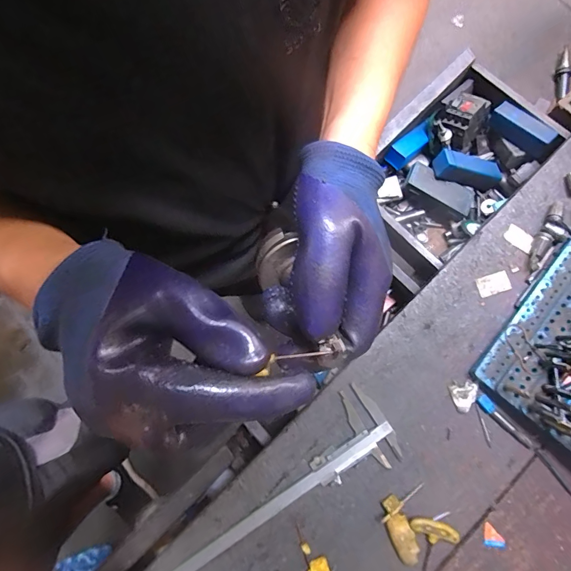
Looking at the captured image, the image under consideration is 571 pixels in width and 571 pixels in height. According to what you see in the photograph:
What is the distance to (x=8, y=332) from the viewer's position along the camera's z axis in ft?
4.59

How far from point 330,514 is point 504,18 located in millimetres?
1744

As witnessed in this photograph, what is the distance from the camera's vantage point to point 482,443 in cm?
48.7

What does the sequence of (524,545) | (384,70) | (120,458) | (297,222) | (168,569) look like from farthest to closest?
(120,458) → (168,569) → (524,545) → (384,70) → (297,222)

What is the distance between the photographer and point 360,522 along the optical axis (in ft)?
1.65

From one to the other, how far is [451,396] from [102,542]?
1.21 meters

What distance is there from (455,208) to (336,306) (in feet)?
1.63

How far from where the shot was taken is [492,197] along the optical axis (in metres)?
0.65

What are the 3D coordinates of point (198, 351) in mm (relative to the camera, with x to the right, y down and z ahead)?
(-43, 32, 210)

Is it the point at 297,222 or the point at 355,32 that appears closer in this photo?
the point at 297,222

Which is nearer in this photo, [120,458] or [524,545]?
[524,545]

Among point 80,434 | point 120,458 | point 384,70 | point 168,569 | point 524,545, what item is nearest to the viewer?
point 384,70

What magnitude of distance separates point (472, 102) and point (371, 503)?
0.61m

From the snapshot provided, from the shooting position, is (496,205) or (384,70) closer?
(384,70)

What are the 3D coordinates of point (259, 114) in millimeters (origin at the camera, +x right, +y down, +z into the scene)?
(-17, -118, 252)

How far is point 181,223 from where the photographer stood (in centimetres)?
31.4

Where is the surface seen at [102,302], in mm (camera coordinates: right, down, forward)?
(-88, 6, 201)

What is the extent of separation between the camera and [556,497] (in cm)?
46.7

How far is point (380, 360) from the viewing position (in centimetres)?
50.9

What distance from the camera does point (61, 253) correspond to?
0.831 feet

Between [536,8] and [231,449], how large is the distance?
181.0 centimetres

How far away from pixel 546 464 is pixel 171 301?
0.51m

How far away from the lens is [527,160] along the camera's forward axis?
1.954 feet
